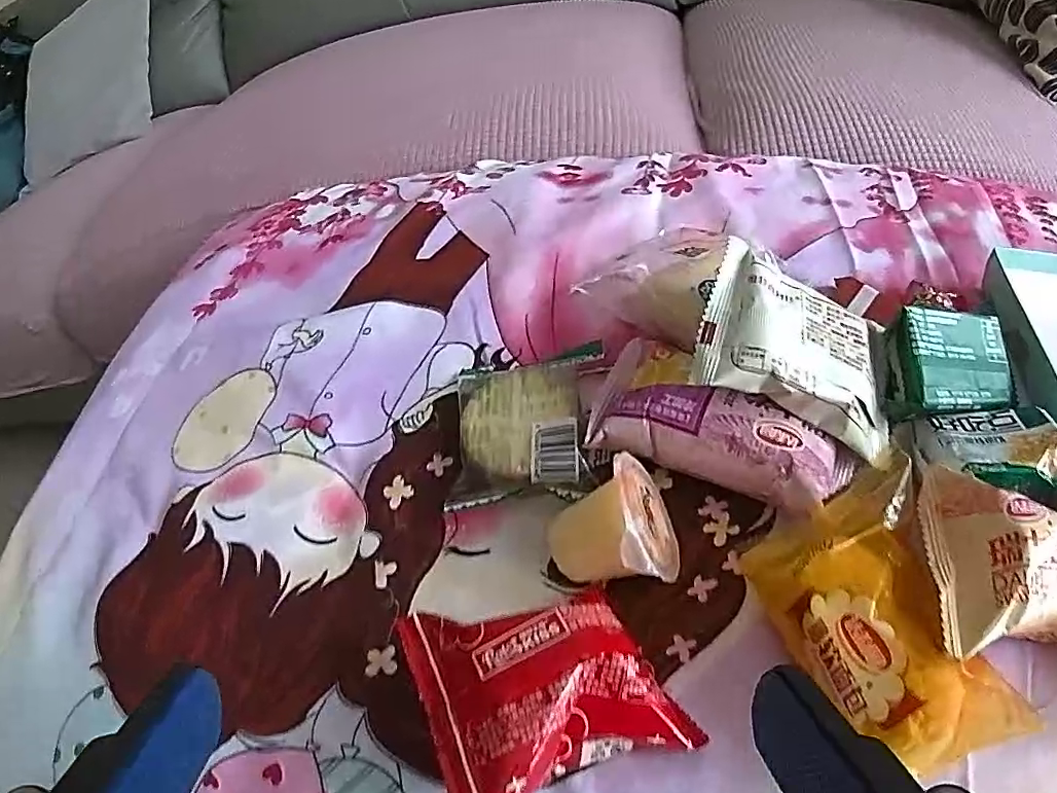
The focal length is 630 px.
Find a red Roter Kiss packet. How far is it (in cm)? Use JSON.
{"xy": [527, 697], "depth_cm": 16.5}
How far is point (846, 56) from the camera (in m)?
0.430
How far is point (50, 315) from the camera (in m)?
0.690
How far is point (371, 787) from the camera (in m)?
0.201
